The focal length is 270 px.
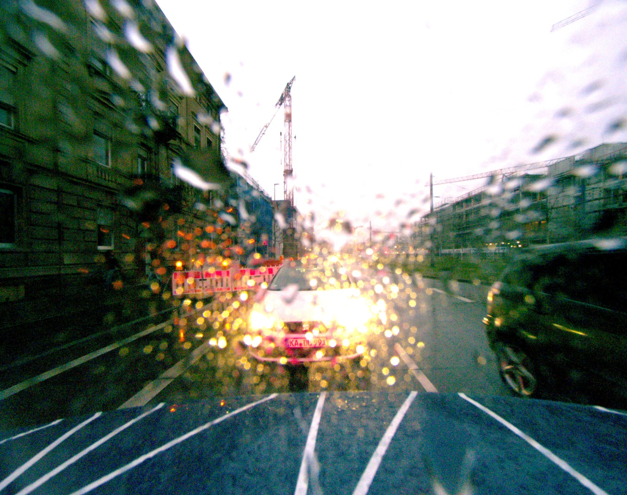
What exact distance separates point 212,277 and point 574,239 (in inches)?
2566

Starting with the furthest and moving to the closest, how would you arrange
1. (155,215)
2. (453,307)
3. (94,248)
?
(155,215)
(94,248)
(453,307)

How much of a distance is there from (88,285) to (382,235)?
47.0 meters

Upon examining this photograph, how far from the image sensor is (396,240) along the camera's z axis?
42219 millimetres

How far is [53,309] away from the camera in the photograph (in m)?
8.25

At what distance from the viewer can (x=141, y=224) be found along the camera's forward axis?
50.0ft

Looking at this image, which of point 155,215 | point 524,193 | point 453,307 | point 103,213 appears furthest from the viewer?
point 524,193

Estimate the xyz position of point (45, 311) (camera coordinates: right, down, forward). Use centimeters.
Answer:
(-761, 184, 793)

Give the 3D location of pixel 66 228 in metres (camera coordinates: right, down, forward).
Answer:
(-8.87, -0.66, 10.14)

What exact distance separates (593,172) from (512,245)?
71.3ft

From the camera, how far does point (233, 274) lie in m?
11.2

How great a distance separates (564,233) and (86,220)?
7031cm

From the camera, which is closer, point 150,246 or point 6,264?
point 6,264

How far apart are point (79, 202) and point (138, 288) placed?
14.1 ft

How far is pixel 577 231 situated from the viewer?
158 feet

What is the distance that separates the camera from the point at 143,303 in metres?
9.65

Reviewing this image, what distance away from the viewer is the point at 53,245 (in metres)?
9.72

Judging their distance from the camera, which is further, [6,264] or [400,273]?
[400,273]

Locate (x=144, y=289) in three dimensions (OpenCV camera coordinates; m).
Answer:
(-7.54, 1.92, 12.34)

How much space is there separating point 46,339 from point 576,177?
71.1 m

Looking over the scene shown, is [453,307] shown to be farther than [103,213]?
No

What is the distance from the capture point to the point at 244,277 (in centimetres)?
1136

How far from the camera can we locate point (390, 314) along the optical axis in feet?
22.8
